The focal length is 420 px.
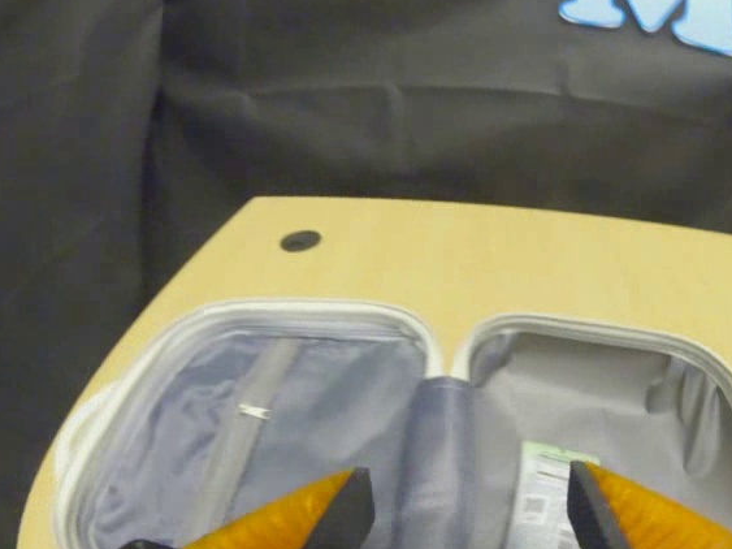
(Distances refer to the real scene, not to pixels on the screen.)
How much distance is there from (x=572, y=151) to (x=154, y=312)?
0.843 m

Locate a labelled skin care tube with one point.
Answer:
[540, 528]

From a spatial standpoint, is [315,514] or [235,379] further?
[235,379]

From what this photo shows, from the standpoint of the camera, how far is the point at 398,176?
3.039ft

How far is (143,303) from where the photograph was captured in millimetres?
1103

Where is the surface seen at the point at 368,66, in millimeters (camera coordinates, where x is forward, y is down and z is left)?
(817, -515, 24)

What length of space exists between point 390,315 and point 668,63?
2.761ft

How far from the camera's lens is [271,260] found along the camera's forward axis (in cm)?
56.0

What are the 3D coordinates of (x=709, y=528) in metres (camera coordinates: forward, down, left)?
(0.061, 0.078, -0.086)

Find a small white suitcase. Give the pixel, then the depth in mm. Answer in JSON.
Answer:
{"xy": [415, 333], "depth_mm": 331}

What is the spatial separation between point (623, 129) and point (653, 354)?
2.280 ft

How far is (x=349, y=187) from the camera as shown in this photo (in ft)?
3.199

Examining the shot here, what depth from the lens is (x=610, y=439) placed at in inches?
10.50

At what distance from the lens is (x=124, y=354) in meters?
0.405

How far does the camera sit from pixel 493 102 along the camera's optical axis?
78.3cm

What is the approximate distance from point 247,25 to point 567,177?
88.2cm

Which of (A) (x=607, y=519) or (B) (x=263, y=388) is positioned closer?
(A) (x=607, y=519)

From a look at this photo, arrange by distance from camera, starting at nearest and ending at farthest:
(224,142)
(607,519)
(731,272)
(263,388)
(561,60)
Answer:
1. (607,519)
2. (263,388)
3. (731,272)
4. (561,60)
5. (224,142)

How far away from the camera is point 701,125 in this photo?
25.12 inches
